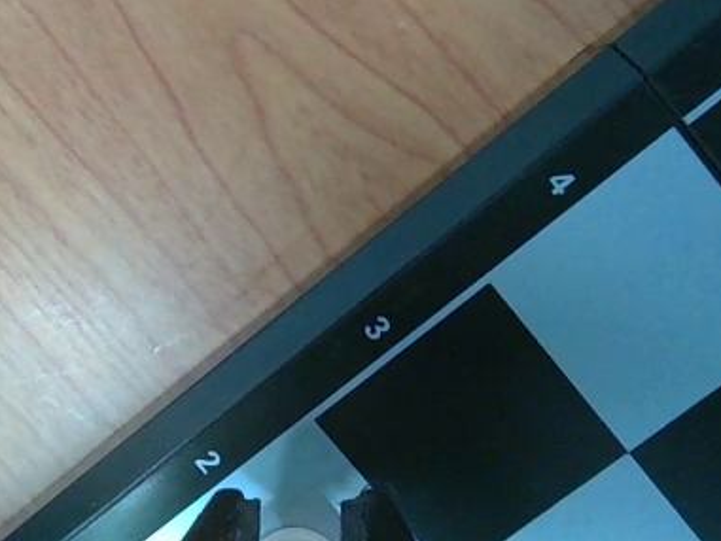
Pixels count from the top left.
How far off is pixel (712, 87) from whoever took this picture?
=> Depth: 10.1 centimeters.
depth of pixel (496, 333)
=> It's about 10.5 centimeters away.
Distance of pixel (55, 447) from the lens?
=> 12.3 centimeters, roughly.
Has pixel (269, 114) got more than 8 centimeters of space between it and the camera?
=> yep
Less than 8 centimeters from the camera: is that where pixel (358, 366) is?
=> nope
